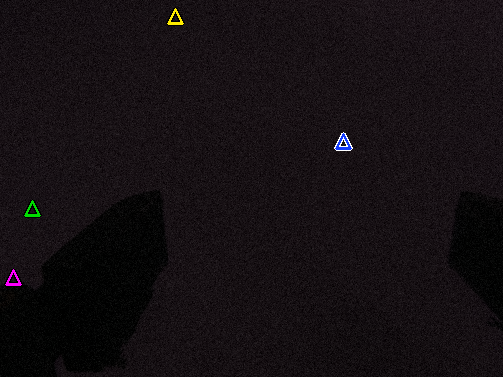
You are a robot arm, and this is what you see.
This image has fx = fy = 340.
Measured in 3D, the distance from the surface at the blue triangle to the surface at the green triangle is 13.8 cm.
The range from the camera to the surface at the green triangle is 14.1 cm.
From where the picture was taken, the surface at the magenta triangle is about 12.6 cm away.
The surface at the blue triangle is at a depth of 16.7 cm.
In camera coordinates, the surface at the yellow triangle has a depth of 21.8 cm.
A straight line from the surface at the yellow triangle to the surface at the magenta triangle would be 17.1 cm long.
